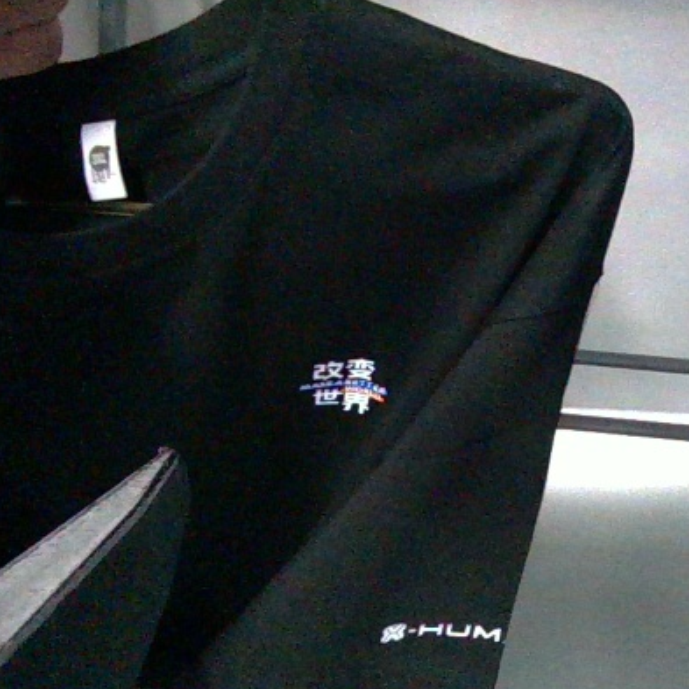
The white neck label at (100, 160) lies to the gripper's left.
The axial distance from the jaws to the white neck label at (100, 160) is 19.0 centimetres.
The forward distance from the fingertips along the approach axis to the black T-shirt at (279, 270) is 18.0 centimetres.
